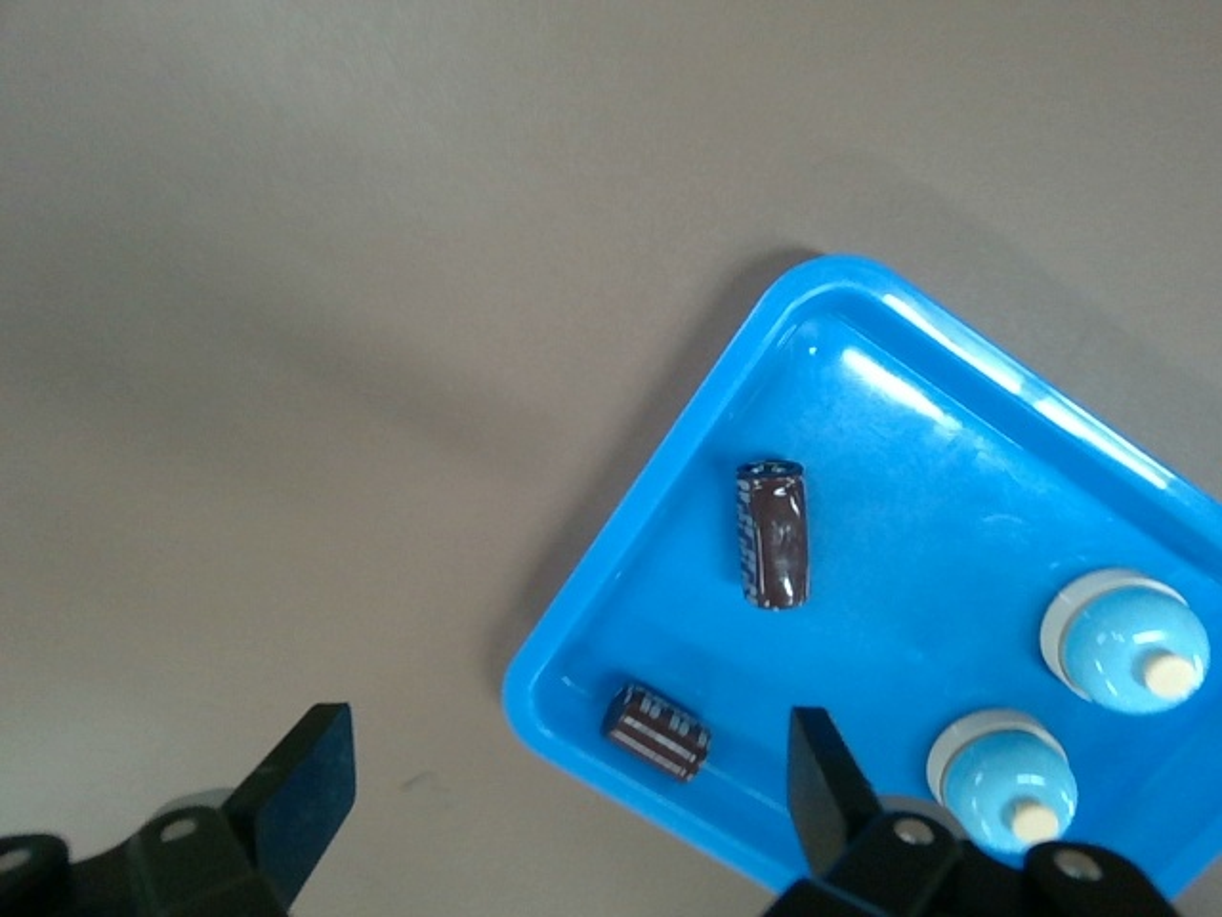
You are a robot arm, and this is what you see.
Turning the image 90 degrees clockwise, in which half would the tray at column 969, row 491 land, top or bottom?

bottom

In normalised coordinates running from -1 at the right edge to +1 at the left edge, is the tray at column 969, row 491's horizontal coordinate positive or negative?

negative

